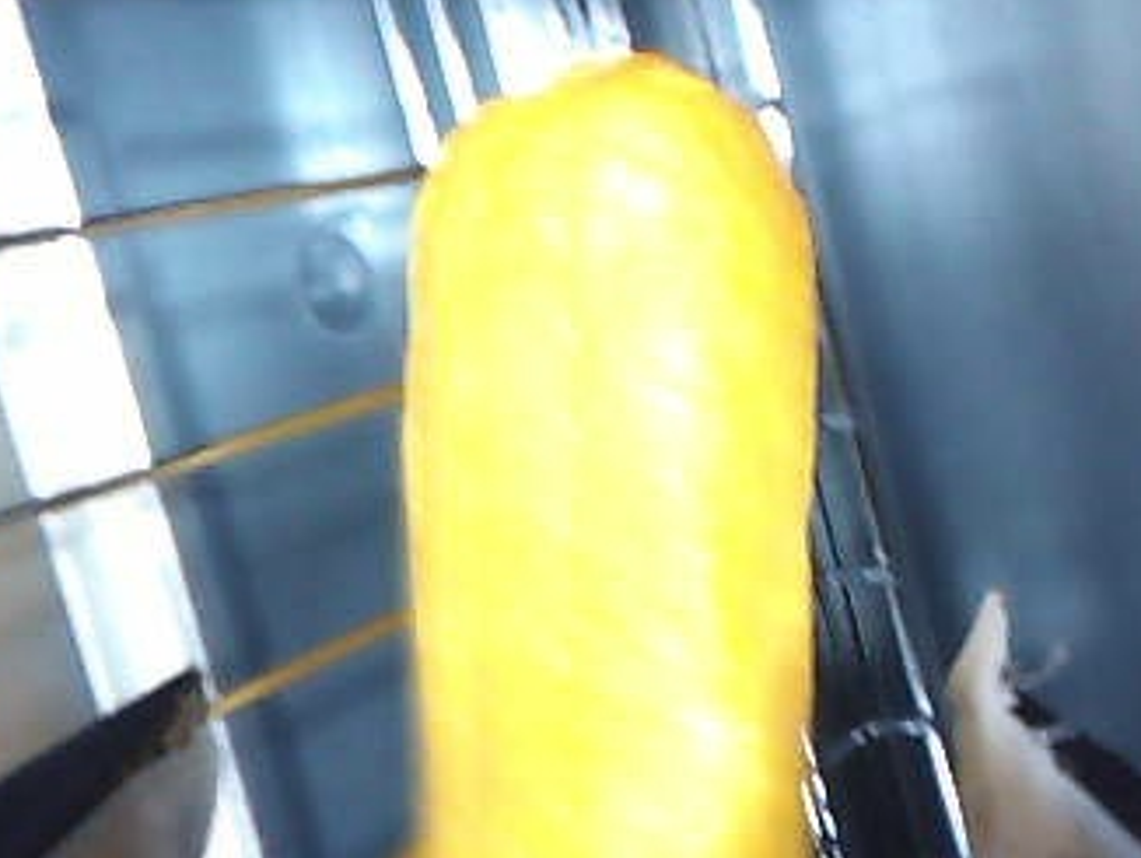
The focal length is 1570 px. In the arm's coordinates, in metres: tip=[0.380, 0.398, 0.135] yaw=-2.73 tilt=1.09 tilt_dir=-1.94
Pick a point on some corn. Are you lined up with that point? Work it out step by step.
Corn: at (607, 663)
Where the gripper would land, going straight down: (596, 713)
Gap right in the image ≈ -0.014 m
Gap up in the image ≈ 0.002 m
Image right, in the arm's axes = (cos(yaw), sin(yaw)) = (cos(-2.73), sin(-2.73)) = (-0.916, -0.400)
Image up, in the arm's axes = (-sin(yaw), cos(yaw)) = (0.400, -0.916)
Move = gap right · image right + gap up · image up = -0.014 · (-0.916, -0.400) + 0.002 · (0.400, -0.916) = (0.014, 0.004) m
Target = tip + move = (0.380, 0.398) + (0.014, 0.004) = (0.394, 0.402) m
Length of the move = √(0.014² + 0.004²) = 0.015 m
Lined up (within 0.02 m)? 0.015 < 0.02, so yes
